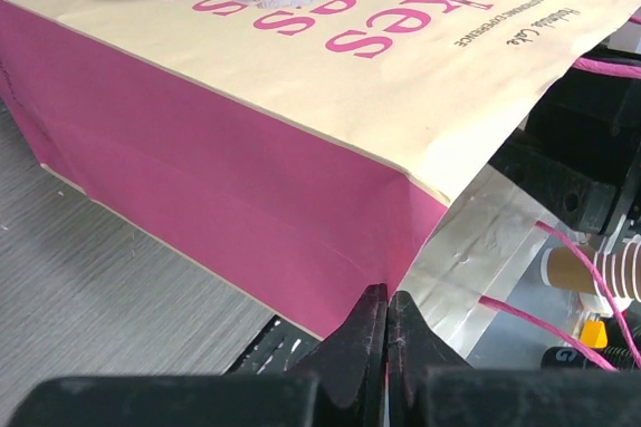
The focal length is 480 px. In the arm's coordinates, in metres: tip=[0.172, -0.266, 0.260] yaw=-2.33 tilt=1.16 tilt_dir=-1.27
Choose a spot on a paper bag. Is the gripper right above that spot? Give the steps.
Paper bag: pixel (276, 104)
Spot straight below the gripper: (312, 288)
Gap right in the image ≈ -0.035 m
Gap up in the image ≈ 0.052 m
Image right, in the arm's axes = (cos(yaw), sin(yaw)) = (cos(-2.33), sin(-2.33)) = (-0.688, -0.725)
Image up, in the arm's axes = (-sin(yaw), cos(yaw)) = (0.725, -0.688)
Move = gap right × image right + gap up × image up = -0.035 × (-0.688, -0.725) + 0.052 × (0.725, -0.688) = (0.062, -0.010) m
Target = tip + move = (0.172, -0.266) + (0.062, -0.010) = (0.234, -0.276) m
Length of the move = √(0.062² + (-0.010)²) = 0.063 m
Lined up (within 0.02 m)? 0.063 ≥ 0.02, so no
